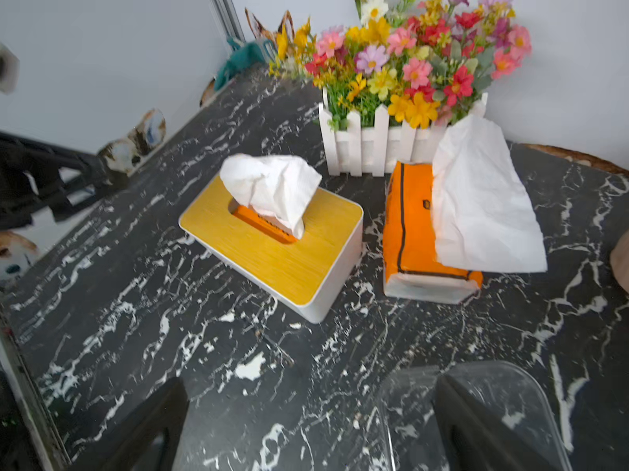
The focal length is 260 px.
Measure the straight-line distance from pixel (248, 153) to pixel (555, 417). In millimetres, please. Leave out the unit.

556

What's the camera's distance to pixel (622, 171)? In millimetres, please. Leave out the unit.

386

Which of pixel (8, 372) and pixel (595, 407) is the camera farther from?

pixel (8, 372)

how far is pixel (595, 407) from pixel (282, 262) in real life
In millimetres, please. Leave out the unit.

341

